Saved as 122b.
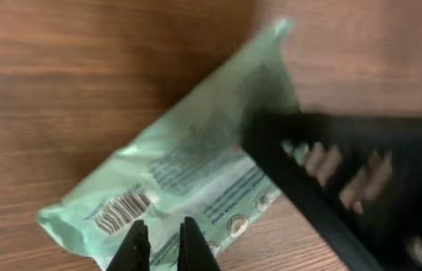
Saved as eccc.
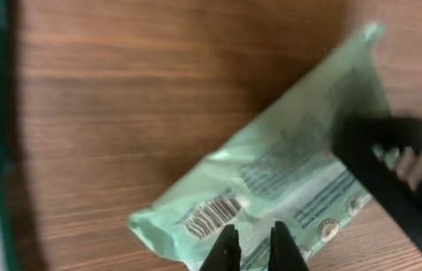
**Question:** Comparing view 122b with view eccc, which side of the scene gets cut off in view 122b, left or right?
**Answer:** Left.

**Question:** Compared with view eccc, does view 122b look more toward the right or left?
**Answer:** Right.

